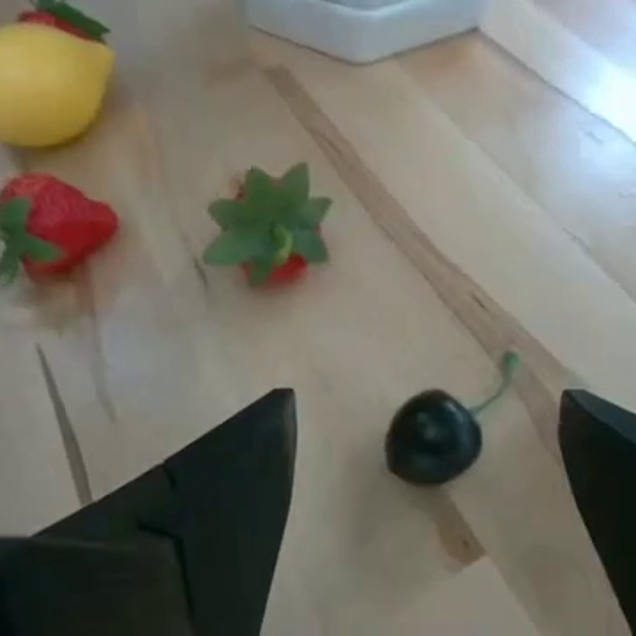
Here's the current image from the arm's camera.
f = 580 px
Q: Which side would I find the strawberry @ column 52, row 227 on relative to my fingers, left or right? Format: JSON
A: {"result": "left"}
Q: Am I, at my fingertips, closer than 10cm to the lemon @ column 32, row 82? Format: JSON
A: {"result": false}
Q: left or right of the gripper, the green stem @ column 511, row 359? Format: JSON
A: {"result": "right"}
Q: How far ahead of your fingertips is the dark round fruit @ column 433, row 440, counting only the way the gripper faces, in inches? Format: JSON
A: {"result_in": 1.2}
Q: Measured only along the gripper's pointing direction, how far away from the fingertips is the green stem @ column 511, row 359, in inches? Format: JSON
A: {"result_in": 2.7}
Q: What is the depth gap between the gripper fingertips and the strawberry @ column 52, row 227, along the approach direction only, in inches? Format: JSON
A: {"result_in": 3.3}
